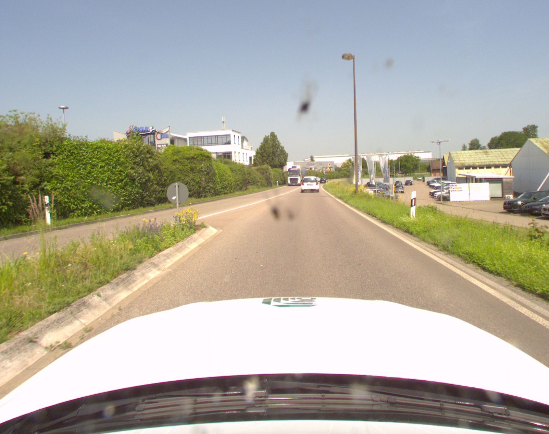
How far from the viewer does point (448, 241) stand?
21.9 feet

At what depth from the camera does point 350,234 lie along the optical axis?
333 inches

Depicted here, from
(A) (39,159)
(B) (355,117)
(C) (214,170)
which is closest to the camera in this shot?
(A) (39,159)

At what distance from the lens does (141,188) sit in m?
17.8

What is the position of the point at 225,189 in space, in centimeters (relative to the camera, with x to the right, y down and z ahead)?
(-434, -250, 3004)

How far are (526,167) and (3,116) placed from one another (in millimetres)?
56875

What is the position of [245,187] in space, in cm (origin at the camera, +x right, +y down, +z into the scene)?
(-320, -327, 3655)

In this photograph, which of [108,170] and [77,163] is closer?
[77,163]

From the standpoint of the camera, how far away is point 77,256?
5.63 meters

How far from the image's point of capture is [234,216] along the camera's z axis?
1305 cm

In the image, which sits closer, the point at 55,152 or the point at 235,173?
the point at 55,152

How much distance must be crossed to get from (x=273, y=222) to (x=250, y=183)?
3255cm

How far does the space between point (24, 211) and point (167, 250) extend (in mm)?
8812

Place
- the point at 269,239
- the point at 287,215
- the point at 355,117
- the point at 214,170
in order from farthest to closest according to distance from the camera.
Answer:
1. the point at 214,170
2. the point at 355,117
3. the point at 287,215
4. the point at 269,239

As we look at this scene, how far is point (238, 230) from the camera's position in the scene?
9418mm

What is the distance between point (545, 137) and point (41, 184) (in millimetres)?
54248

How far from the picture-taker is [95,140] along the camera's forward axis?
52.6 ft

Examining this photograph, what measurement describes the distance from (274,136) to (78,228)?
190 ft

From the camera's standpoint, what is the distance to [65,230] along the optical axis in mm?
11900

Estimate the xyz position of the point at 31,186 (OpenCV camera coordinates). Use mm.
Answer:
(-8539, -1091, 11932)

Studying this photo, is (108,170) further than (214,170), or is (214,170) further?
(214,170)

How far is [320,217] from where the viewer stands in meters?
11.8

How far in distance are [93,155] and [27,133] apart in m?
2.50
